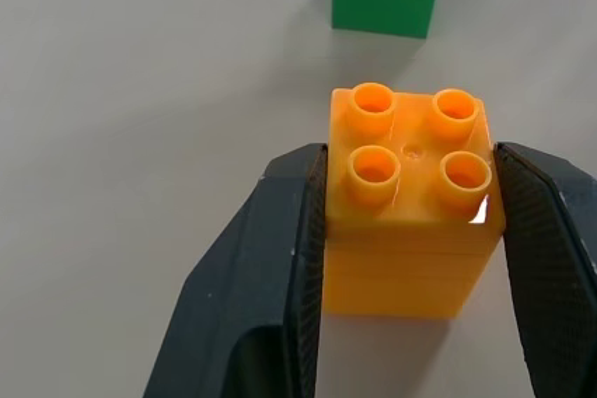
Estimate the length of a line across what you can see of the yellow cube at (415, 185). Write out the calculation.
Physical size ≈ 4.4 cm
Endpoints: (410, 317), (419, 94)
Apparent size = √((419 - 410)² + (317 - 94)²) = 223 px
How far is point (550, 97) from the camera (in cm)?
16.2
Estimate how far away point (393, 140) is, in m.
0.102
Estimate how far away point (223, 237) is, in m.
0.073
